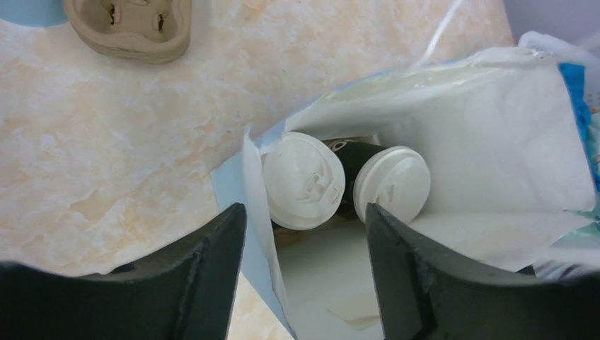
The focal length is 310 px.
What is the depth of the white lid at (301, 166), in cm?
27.2
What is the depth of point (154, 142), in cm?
35.0
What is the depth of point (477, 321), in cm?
5.5
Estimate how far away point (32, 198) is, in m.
0.30
